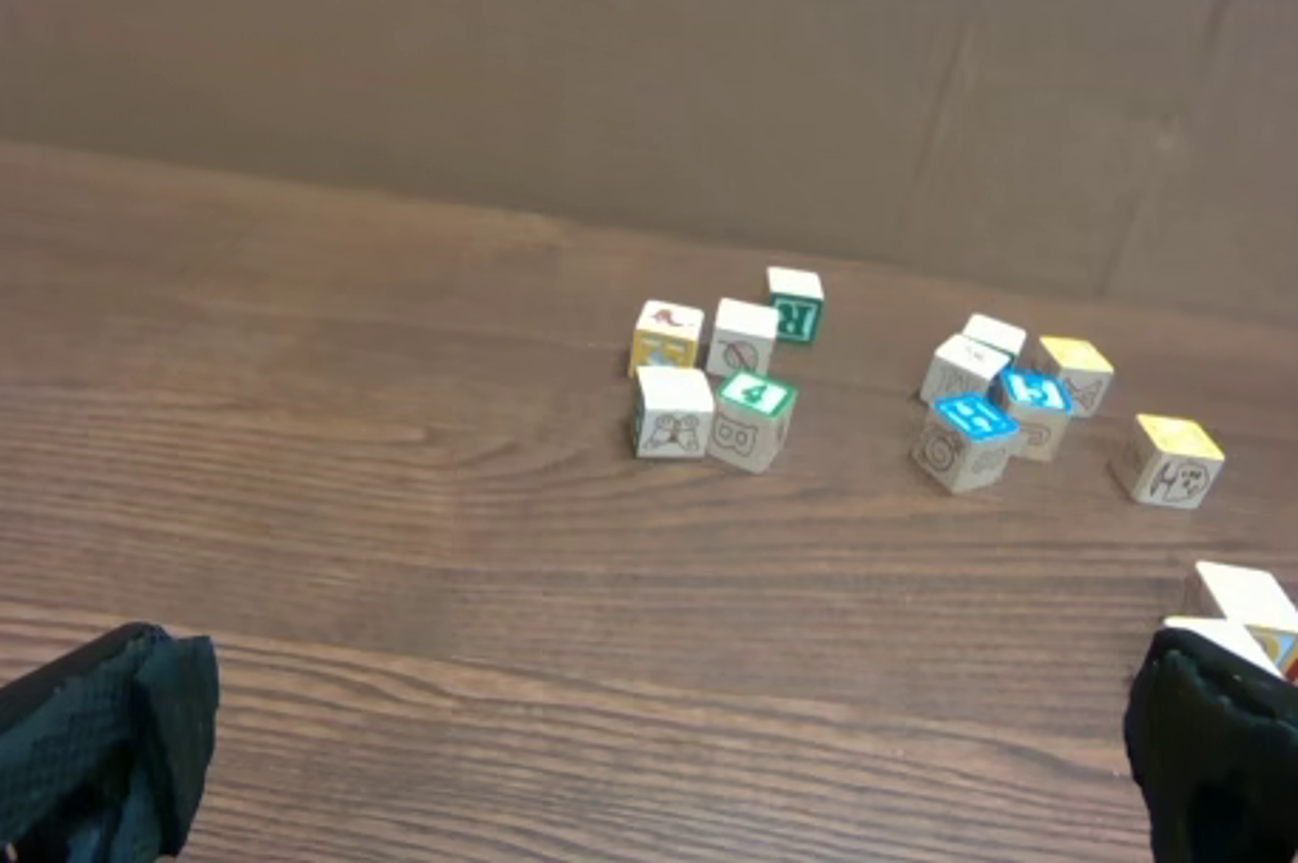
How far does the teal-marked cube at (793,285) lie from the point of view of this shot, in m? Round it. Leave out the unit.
0.50
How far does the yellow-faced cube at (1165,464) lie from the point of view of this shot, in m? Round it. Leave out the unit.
0.41
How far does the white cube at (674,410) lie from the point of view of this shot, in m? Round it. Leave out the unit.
0.39
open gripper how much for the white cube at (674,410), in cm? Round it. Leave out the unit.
3
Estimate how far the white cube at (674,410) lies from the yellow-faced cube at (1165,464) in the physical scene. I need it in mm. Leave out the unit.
226
